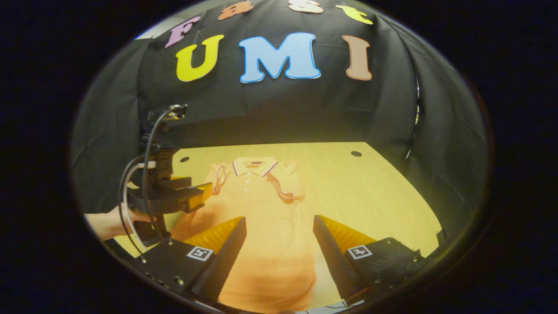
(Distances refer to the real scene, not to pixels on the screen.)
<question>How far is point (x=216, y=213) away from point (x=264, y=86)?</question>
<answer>About 0.565 meters, straight-line.</answer>
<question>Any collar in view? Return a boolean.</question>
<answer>True</answer>
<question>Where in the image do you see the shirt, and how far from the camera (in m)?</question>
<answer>(x=270, y=218), 0.313 meters</answer>
